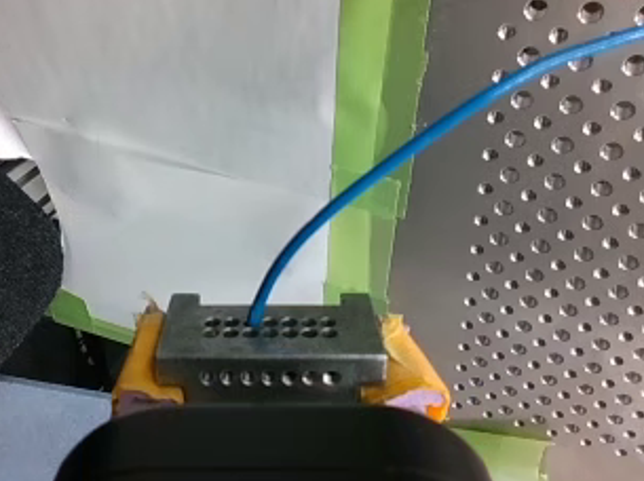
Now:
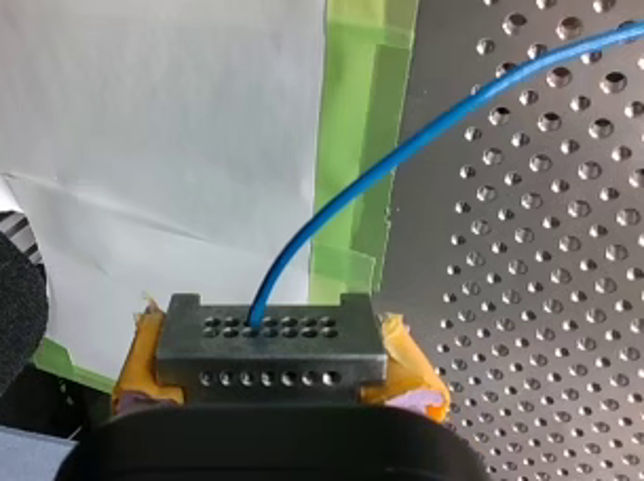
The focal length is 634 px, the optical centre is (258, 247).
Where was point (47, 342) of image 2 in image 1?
[63, 294]
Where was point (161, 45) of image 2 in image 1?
out of view
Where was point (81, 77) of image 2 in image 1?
[86, 3]
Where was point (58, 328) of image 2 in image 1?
[73, 278]
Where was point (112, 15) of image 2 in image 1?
out of view
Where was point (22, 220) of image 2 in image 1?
[33, 169]
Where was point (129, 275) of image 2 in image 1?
[144, 219]
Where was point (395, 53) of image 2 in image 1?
out of view
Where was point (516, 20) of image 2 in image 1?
out of view
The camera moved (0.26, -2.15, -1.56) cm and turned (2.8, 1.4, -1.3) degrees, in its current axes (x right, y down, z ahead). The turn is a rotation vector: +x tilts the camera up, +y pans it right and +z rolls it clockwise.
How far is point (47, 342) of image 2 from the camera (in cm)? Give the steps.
Same point in image 1: (63, 294)
Lens distortion: small
Without the rotation = (63, 294) rotated by (-2.8, -1.4, 1.3) degrees = (44, 321)
Disparity in y = 321 - 342 = -21 px
Pixels from centre = 321 - 247 = 74 px
Depth = (focal length · move down - pixels from centre · move ahead) / disparity = (634 · (-2.15) - 74 · (-1.56)) / (-21) = (-1363.1 - (-115.44)) / (-21) = -1247.66 / (-21) = 59.4 cm
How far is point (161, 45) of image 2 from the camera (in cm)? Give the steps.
Same point in image 1: out of view, so can't triangulate
Estimated depth ≈ 34.5 cm
